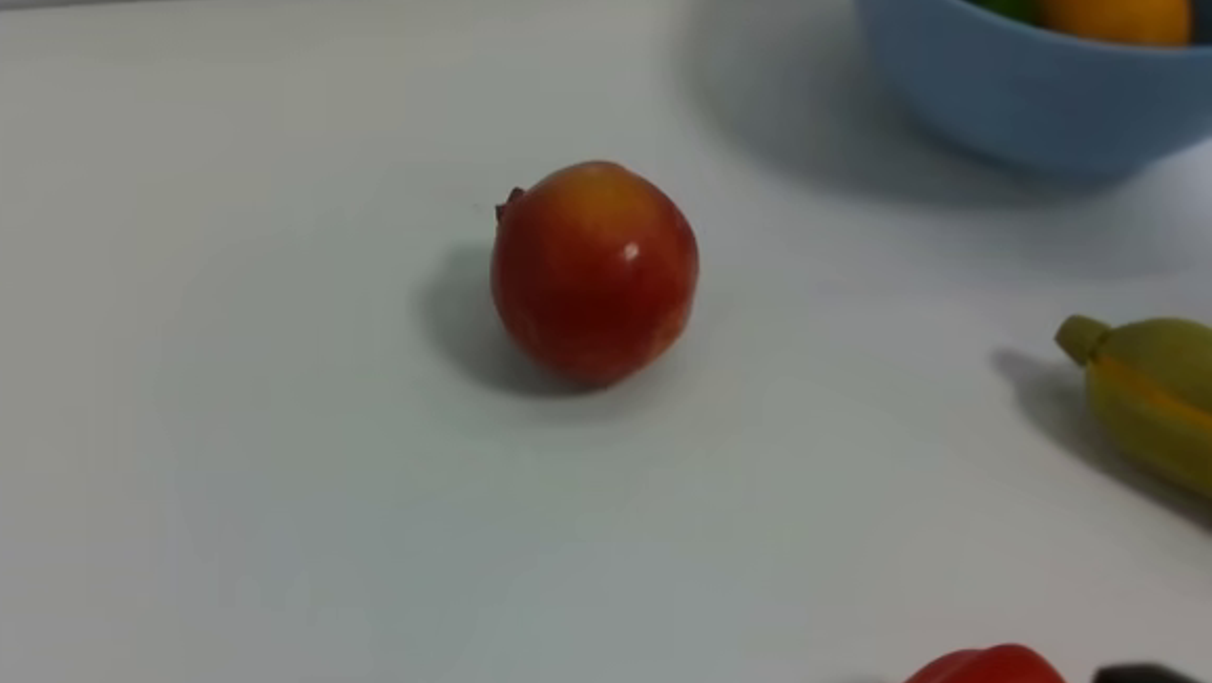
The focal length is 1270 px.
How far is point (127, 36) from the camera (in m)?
0.610
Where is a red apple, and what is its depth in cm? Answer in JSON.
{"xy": [593, 251], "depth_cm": 42.4}
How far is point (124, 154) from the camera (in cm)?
55.1
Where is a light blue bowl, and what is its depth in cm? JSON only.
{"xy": [1036, 99], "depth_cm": 45.9}
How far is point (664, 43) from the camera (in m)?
0.608
